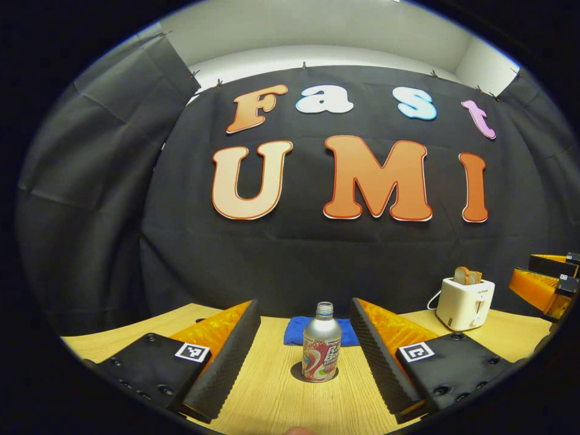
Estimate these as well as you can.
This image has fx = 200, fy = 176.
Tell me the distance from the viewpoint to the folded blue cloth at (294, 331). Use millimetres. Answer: 400
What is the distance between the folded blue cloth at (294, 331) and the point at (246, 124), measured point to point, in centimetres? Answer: 81
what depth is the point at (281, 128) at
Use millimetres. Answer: 624
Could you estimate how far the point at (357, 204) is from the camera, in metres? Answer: 0.54
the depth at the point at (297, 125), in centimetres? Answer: 61
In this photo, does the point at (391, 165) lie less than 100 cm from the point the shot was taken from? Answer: yes
